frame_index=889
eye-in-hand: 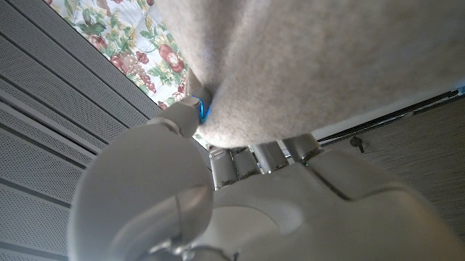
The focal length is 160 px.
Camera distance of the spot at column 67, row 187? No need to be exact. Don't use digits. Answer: Nine hundred fifty millimetres
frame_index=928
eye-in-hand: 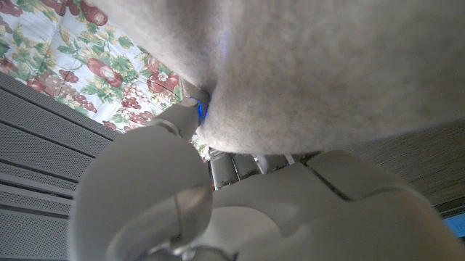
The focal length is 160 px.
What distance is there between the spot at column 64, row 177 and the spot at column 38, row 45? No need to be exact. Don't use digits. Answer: Nine hundred sixty-three millimetres
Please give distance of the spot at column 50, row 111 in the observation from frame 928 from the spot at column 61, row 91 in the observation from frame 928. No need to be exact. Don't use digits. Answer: Nine hundred seventeen millimetres
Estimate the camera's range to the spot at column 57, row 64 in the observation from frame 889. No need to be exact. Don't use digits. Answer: One thousand sixty-three millimetres
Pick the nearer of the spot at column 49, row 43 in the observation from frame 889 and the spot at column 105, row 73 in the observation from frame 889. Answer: The spot at column 49, row 43 in the observation from frame 889
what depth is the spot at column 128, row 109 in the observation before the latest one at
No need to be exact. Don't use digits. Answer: One thousand three hundred ninety-one millimetres
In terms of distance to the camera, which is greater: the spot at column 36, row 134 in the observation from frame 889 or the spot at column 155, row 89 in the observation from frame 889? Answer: The spot at column 36, row 134 in the observation from frame 889
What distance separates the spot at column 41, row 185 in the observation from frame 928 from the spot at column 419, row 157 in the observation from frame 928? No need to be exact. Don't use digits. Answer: Two thousand four hundred seven millimetres
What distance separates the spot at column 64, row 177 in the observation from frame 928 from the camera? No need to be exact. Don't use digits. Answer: One thousand seventy-one millimetres
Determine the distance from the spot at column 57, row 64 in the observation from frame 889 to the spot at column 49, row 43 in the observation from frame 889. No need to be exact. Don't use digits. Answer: One hundred thirty-five millimetres
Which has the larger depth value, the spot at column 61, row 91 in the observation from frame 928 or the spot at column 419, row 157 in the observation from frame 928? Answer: The spot at column 419, row 157 in the observation from frame 928
